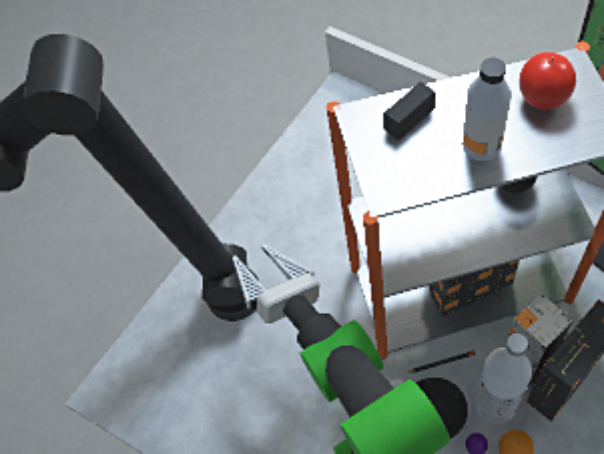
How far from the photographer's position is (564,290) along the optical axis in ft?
4.462

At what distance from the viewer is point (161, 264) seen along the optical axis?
8.171 feet

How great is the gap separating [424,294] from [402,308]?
2.07 inches

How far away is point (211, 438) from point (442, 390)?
422mm

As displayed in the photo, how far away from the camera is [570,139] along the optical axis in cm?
95.3

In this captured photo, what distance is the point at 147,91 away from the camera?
2.888m

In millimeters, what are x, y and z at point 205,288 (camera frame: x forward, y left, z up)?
(1334, 169, -110)

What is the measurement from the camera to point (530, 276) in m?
1.385

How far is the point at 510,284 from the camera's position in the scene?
4.524ft

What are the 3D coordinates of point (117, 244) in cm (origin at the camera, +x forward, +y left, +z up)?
(255.2, 61.0, -5.9)

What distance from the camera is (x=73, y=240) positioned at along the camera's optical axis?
2.582 metres

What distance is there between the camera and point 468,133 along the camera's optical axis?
0.923 m

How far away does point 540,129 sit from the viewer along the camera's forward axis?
0.967 meters

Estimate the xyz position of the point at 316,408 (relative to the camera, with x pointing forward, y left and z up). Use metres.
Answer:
(1.319, -0.026, -0.330)
